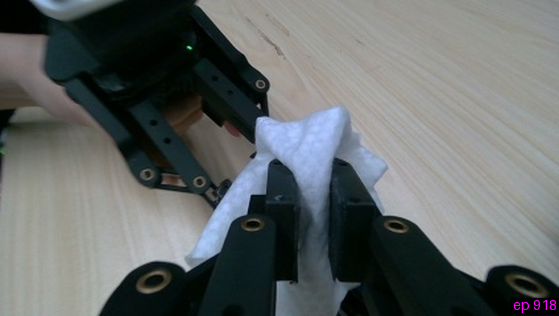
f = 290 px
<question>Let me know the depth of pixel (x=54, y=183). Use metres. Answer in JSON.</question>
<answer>{"result_m": 0.219}</answer>
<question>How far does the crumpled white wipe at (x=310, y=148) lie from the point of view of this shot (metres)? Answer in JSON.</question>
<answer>{"result_m": 0.087}</answer>
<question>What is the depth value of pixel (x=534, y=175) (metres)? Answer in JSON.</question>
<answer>{"result_m": 0.198}</answer>
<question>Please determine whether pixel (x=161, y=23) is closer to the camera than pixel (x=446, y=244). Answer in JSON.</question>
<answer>{"result": true}</answer>
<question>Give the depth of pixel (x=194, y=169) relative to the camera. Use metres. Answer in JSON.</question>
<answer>{"result_m": 0.130}</answer>
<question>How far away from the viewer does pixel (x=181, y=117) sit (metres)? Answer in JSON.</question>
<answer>{"result_m": 0.176}</answer>
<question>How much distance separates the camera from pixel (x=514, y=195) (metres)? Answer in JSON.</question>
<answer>{"result_m": 0.190}</answer>
